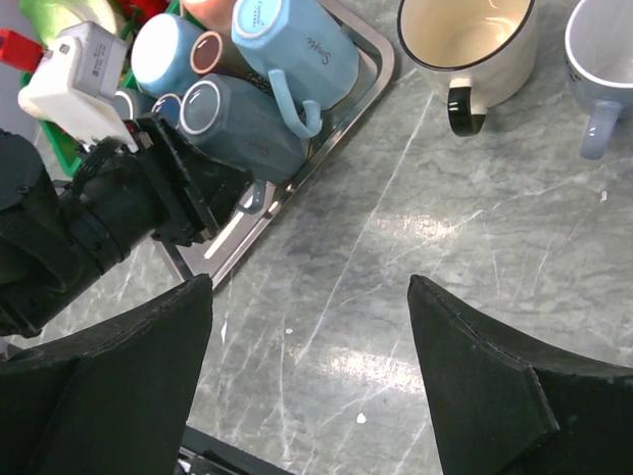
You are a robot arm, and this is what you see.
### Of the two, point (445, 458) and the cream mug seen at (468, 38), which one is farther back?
The cream mug seen at (468, 38)

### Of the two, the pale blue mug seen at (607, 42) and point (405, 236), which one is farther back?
Point (405, 236)

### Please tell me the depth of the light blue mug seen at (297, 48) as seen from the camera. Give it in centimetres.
32.3 centimetres

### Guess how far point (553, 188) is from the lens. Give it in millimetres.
298 millimetres

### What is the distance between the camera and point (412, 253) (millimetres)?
348 millimetres

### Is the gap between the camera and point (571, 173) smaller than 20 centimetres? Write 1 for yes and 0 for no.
0

